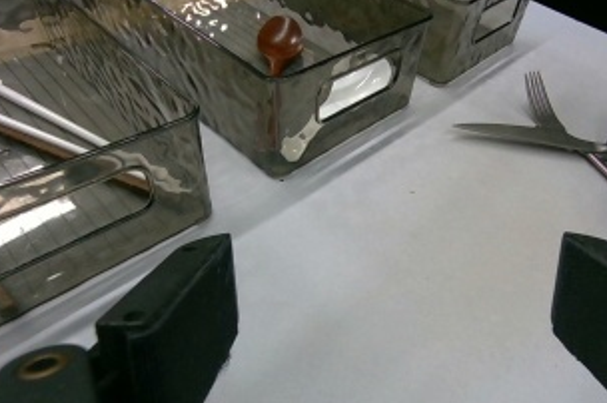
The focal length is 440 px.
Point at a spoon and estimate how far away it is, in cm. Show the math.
Position in the image: (280, 32)
Opposite edges: (266, 54), (296, 25)
Apparent span = sqrt((296 - 266)^2 + (54 - 25)^2) = 42 px
True span: about 3.7 cm
Depth = focal length * true span / apparent span = 440 * 3.7 / 42 = 38.8 cm
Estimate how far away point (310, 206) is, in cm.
28.4
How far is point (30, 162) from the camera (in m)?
0.28
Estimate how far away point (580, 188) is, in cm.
32.9
